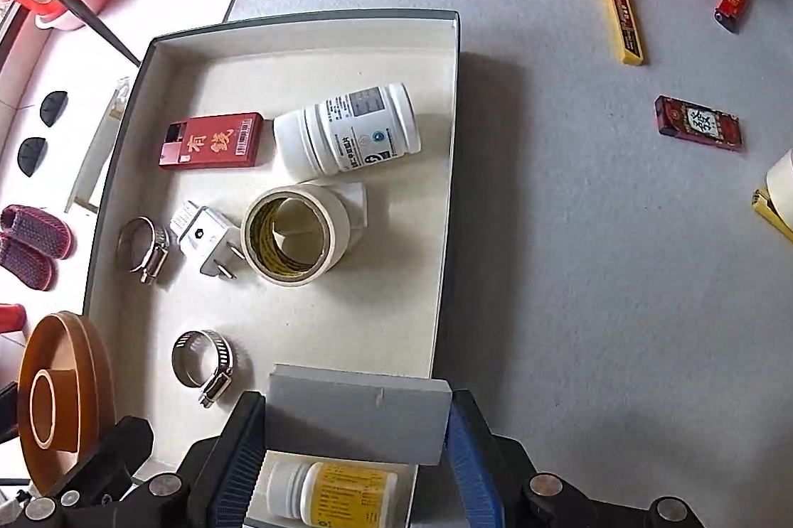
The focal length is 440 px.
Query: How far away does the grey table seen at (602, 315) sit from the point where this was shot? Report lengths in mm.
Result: about 209 mm
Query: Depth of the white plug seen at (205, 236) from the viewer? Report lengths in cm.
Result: about 23.3 cm
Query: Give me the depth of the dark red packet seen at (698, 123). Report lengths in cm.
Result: about 19.5 cm
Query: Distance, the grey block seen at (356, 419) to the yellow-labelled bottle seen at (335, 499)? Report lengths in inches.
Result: about 4.0 in
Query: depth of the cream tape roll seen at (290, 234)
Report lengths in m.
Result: about 0.240 m
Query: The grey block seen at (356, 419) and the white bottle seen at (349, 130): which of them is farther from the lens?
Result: the white bottle
